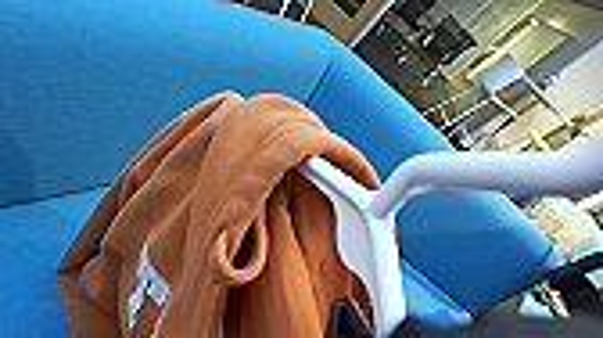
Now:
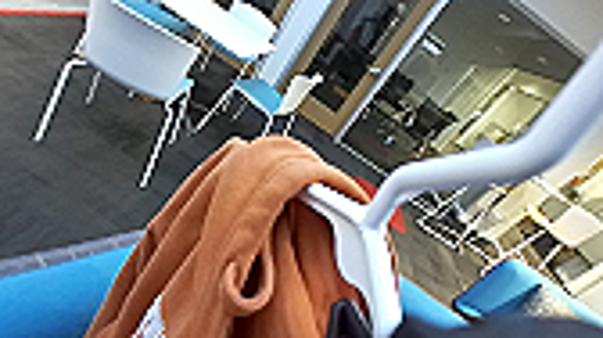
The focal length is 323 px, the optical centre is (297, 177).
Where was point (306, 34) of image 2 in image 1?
out of view
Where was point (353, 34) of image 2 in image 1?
out of view
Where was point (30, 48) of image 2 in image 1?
out of view
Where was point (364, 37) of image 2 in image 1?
out of view
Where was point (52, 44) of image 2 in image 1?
out of view
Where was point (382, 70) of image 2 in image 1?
out of view
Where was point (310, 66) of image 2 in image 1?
out of view
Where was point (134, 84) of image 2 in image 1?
out of view
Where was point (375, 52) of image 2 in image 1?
out of view
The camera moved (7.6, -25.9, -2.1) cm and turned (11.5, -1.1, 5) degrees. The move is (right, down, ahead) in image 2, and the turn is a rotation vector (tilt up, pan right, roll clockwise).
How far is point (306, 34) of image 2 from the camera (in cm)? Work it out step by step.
Same point in image 1: out of view, so can't triangulate
Depth by eye: about 301.3 cm
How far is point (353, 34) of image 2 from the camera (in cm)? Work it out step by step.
Same point in image 1: out of view, so can't triangulate
Depth by eye: about 314.2 cm
